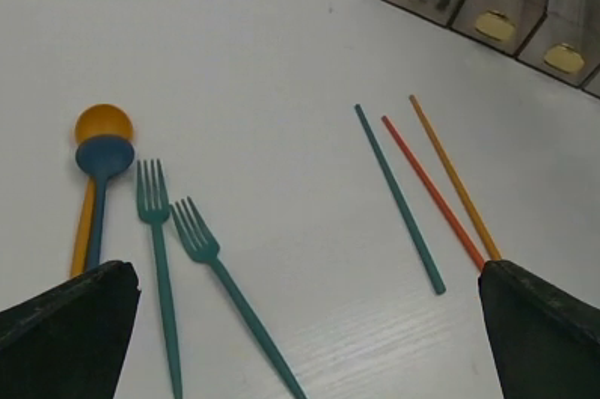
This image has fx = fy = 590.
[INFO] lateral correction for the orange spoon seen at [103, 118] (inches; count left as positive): 6.5
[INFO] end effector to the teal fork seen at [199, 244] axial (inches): 6.6
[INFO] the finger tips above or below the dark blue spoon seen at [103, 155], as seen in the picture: below
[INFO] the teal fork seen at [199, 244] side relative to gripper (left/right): left
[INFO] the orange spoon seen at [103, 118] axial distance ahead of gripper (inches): 10.0
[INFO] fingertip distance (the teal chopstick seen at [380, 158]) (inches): 14.5
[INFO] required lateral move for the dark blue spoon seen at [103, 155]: left
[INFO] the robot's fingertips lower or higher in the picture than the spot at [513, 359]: higher
